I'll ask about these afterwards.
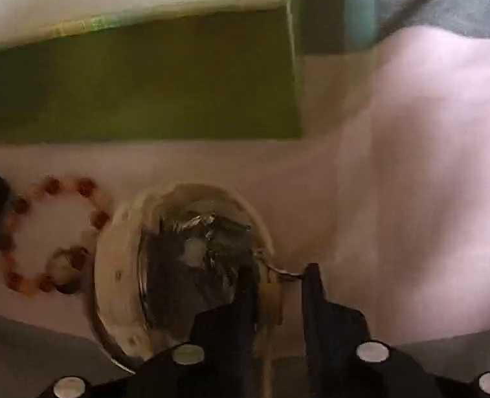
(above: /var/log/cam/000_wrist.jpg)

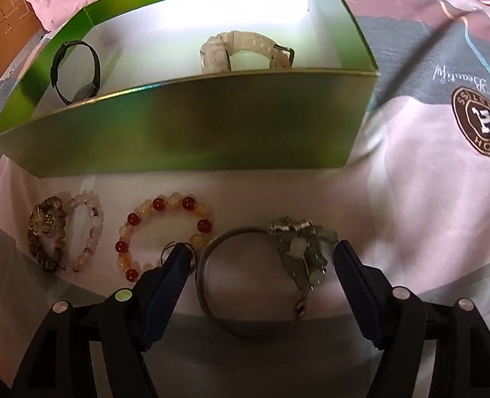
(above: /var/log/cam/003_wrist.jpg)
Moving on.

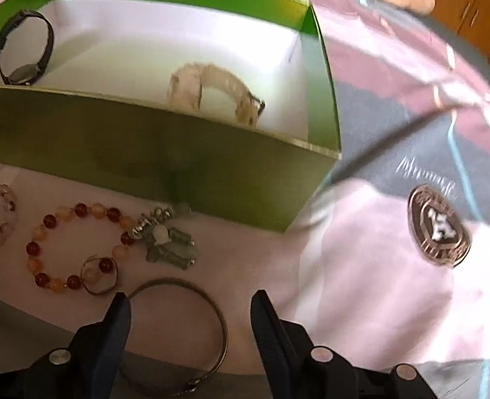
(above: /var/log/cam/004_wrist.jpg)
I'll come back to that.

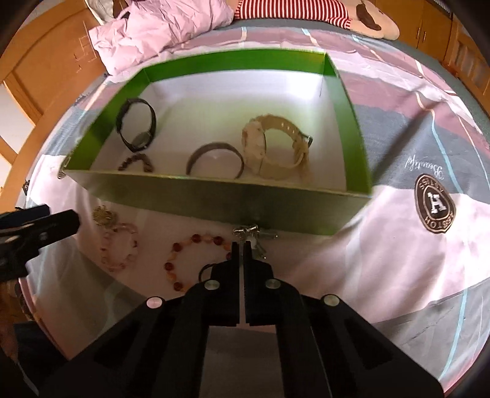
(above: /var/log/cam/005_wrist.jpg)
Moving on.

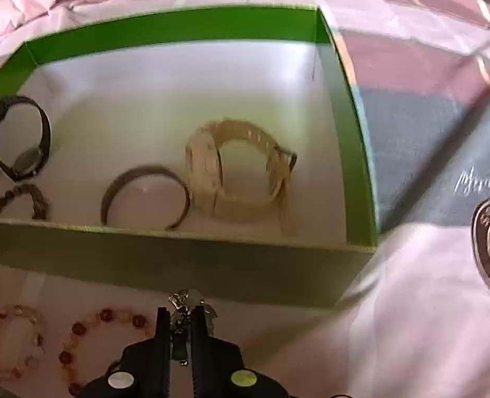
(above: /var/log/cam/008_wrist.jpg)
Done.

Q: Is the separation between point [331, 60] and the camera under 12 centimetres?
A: No
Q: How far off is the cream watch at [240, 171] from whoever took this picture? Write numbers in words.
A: Twenty-two centimetres
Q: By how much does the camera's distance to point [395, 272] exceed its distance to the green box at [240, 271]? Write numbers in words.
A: Four centimetres
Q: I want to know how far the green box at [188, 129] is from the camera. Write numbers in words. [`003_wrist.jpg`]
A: Eleven centimetres
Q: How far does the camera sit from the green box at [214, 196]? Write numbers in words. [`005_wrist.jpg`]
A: Eleven centimetres
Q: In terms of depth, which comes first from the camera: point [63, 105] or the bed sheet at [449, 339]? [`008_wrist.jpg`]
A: The bed sheet at [449, 339]
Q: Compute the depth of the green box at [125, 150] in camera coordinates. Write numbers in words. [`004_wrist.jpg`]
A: Thirteen centimetres
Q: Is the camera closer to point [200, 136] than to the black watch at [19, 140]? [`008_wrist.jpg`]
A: Yes
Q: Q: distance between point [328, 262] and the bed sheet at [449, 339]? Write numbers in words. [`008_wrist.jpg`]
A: Eleven centimetres
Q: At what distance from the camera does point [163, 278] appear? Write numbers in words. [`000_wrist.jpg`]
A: Eleven centimetres
